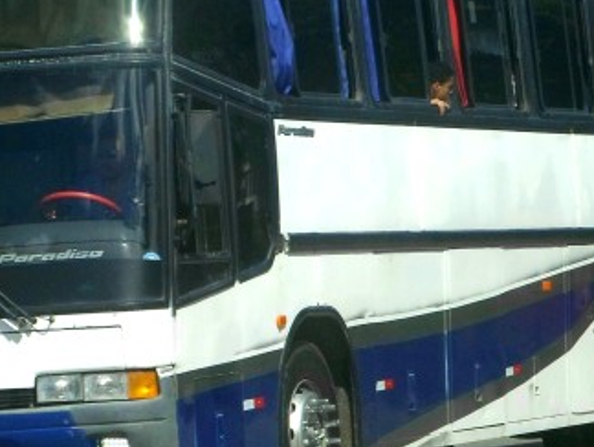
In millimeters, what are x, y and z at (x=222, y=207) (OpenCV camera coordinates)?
(-414, -87, 13681)

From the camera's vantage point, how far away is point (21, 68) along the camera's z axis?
42.9 ft

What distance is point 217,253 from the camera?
1356cm

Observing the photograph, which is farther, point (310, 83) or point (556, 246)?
point (556, 246)

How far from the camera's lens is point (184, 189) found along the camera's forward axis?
1318 cm

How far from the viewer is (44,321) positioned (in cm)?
1288

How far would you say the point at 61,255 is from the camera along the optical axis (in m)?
12.9

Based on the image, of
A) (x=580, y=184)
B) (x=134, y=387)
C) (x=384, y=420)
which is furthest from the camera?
(x=580, y=184)

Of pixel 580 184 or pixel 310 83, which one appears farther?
pixel 580 184

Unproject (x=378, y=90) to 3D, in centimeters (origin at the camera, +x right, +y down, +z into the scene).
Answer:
(52, -86, 1580)

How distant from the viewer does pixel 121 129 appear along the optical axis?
13.0 m

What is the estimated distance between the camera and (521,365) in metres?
17.6

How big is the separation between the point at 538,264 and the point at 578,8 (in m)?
2.29

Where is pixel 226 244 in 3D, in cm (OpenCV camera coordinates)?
(-39, 12, 1370)

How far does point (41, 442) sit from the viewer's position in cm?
1288

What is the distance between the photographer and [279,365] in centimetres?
1427

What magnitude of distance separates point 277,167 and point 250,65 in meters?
0.63

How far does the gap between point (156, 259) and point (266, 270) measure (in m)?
1.38

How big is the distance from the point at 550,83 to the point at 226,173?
5123 millimetres

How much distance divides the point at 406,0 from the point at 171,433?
179 inches

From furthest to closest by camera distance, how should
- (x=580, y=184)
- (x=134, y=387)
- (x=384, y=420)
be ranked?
(x=580, y=184)
(x=384, y=420)
(x=134, y=387)

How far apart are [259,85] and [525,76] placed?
411 centimetres

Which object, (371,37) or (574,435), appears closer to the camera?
(371,37)
